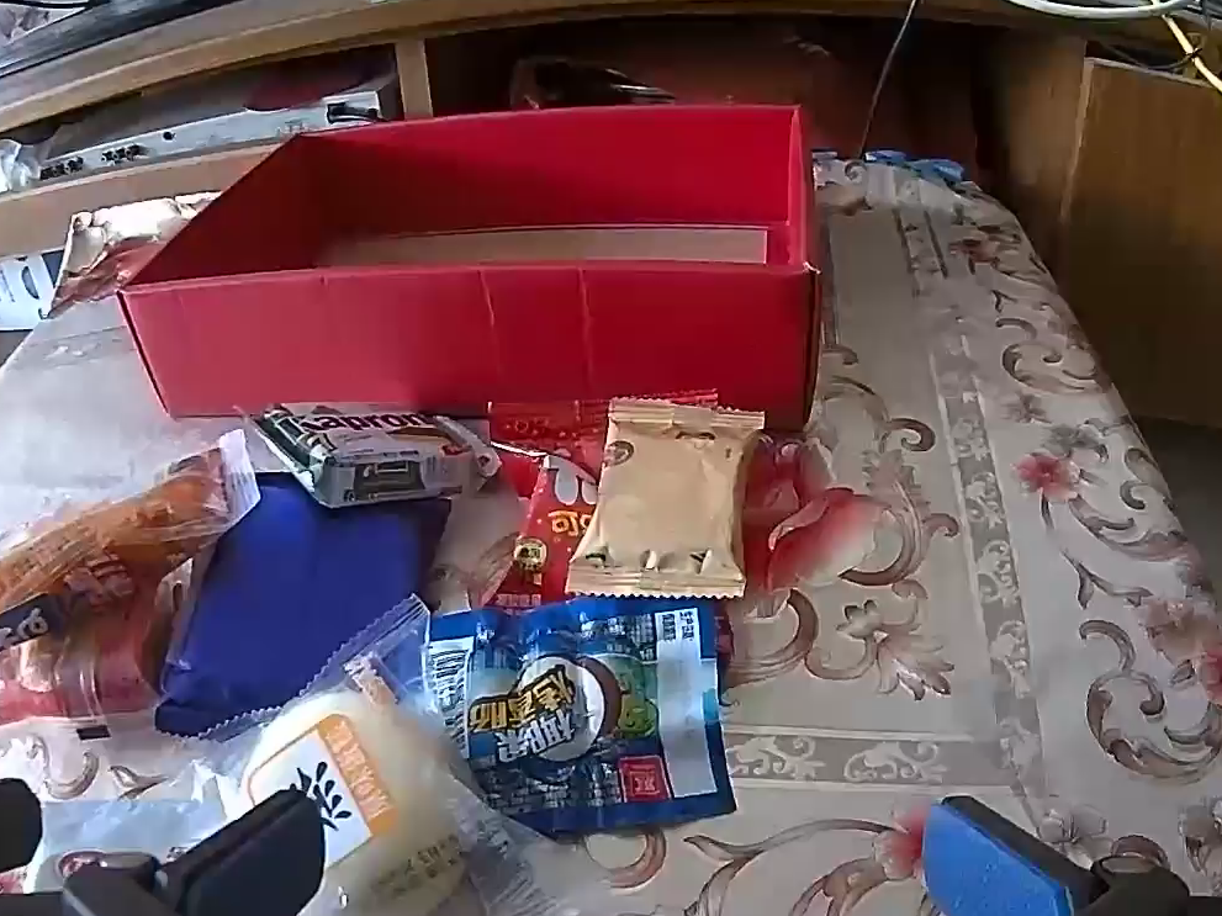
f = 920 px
3 inches of clearance, enough for the gold packet at x=673, y=464? Answer: Yes.
What's the depth to the box at x=352, y=224? Answer: The range from the camera to the box at x=352, y=224 is 18.9 inches.
Quick one: depth of the gold packet at x=673, y=464? Answer: From the lens, the gold packet at x=673, y=464 is about 11.1 inches away.
